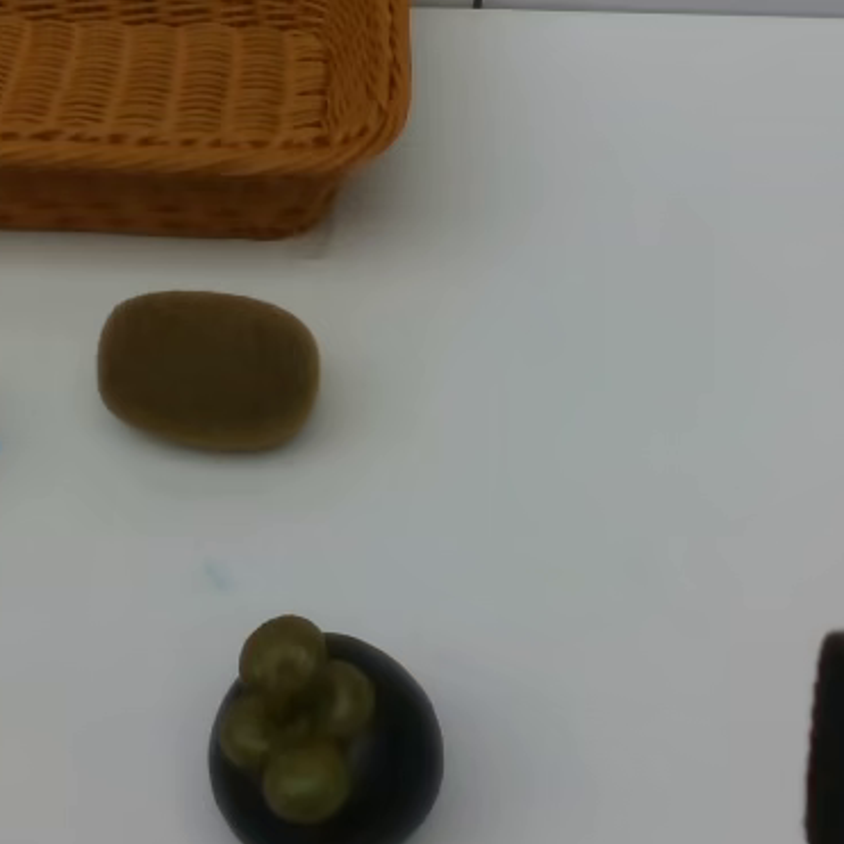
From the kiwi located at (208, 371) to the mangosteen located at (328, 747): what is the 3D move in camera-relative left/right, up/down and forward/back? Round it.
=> 4 cm to the right / 9 cm down / 11 cm back
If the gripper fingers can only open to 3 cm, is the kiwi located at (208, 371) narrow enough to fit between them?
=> no
